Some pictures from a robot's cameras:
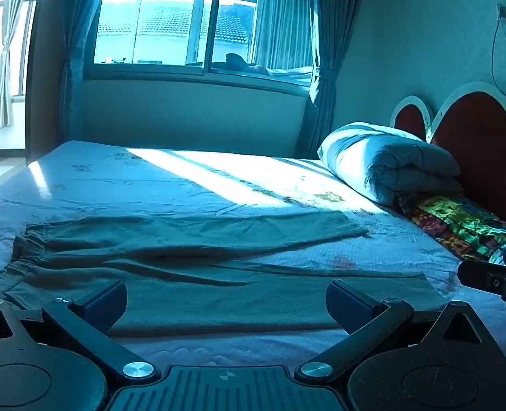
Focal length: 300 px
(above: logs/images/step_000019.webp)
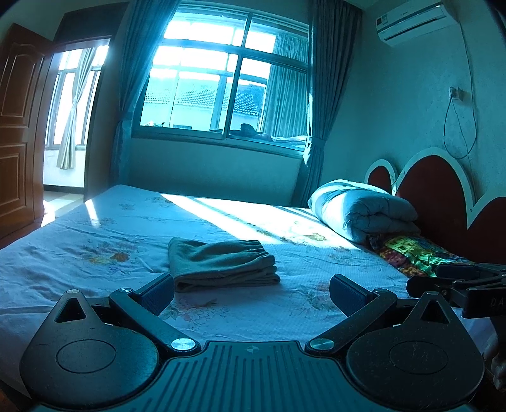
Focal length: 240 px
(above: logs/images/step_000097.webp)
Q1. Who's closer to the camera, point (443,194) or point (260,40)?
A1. point (443,194)

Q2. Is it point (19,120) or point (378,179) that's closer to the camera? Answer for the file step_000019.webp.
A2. point (378,179)

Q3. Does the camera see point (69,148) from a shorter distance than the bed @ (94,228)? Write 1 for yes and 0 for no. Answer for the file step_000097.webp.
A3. 0

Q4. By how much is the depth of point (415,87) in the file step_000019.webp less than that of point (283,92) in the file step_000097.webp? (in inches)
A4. 25.0

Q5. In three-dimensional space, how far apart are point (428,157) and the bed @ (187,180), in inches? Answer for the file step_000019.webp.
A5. 38.5

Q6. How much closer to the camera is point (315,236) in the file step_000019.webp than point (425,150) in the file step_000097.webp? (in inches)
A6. 15.4

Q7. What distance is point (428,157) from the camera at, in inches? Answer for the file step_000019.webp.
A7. 43.7

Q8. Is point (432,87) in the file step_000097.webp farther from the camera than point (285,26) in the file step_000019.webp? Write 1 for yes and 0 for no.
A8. 0

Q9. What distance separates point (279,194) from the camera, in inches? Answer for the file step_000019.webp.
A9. 41.6

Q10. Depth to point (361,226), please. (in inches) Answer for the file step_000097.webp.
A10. 43.5

